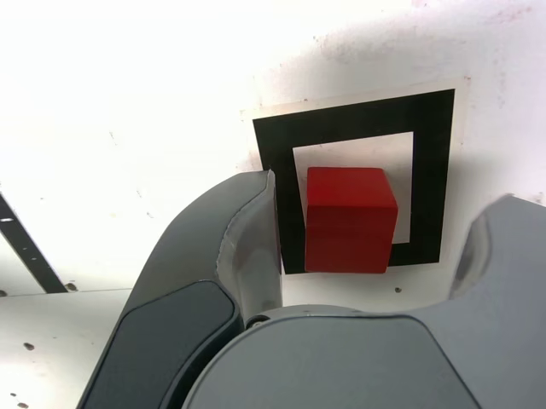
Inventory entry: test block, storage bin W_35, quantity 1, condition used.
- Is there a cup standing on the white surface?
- No, there is no cup in view.
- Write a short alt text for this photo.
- A gripper's grey fingers reach towards a small block on a marked white surface.
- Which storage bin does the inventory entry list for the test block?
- Bin W_35
- Say which is more distant from the camera: the thin black strip at column 21, row 243 or the surface at column 339, row 184.
- the thin black strip at column 21, row 243
- How far into the scene is the surface at column 130, row 54, counting from the camera?
- 15.9cm
- How far away does the surface at column 412, row 41 sit from the point where this was shot?
- 14.5cm
- Depth estimate for the surface at column 381, row 286, please.
- 22.1cm
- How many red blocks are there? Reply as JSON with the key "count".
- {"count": 1}
